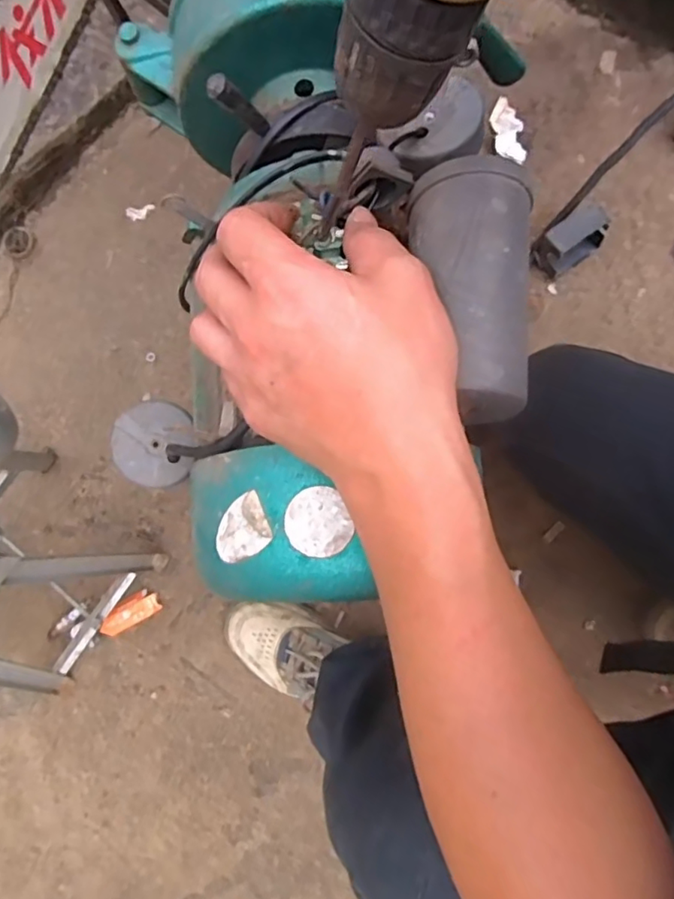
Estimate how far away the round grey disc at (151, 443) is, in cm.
35.9
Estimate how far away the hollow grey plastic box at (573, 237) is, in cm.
75.2
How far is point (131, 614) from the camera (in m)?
0.777
